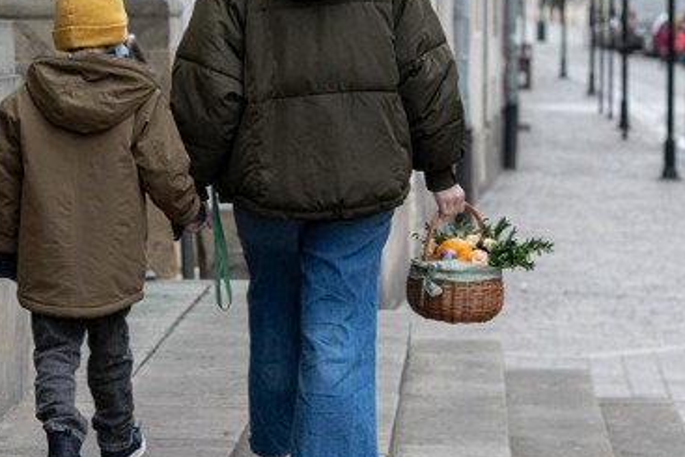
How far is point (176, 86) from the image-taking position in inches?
271

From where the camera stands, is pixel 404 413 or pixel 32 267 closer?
pixel 32 267

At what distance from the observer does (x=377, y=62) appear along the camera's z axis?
22.5 feet

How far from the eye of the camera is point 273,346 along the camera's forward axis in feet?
23.4

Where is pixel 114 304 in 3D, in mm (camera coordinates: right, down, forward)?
(-575, 193, 7328)

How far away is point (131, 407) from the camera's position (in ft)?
24.8

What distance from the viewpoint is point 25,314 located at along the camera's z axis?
28.4ft

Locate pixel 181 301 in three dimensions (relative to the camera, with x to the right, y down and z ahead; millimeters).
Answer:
(-657, 298, 11882)

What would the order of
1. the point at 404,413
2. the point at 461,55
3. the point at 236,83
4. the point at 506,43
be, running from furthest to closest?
the point at 506,43 > the point at 461,55 > the point at 404,413 > the point at 236,83

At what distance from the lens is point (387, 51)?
688 centimetres

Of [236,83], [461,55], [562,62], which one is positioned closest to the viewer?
[236,83]

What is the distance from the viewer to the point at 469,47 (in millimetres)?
25482

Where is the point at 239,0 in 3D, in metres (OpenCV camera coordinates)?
(-0.24, -0.54, 6.85)

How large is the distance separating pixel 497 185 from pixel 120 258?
23968 millimetres

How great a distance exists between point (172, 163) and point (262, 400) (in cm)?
64

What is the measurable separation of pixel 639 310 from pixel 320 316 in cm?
1187

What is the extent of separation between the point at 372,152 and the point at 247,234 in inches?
15.2

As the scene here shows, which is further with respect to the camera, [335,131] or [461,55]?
[461,55]

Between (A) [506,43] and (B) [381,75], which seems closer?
(B) [381,75]

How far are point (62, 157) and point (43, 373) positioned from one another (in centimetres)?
56

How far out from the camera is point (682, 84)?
209 feet

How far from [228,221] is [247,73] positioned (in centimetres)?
784

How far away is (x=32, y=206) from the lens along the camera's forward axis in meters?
7.26
